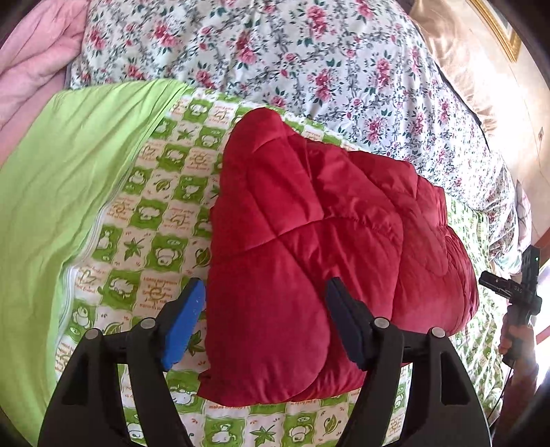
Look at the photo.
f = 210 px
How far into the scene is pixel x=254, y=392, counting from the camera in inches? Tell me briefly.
Pixel x=254, y=392 is at a depth of 4.1 inches.
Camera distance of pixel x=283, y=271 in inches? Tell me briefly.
The image puts pixel x=283, y=271 at a depth of 5.7 inches.
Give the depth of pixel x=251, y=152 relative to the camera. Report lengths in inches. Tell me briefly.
Looking through the camera, pixel x=251, y=152 is about 7.8 inches away.
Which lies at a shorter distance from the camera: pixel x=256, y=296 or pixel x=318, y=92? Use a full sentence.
Out of pixel x=256, y=296 and pixel x=318, y=92, closest to the camera is pixel x=256, y=296.
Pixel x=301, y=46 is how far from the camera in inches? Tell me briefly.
Pixel x=301, y=46 appears at a camera distance of 9.6 inches.
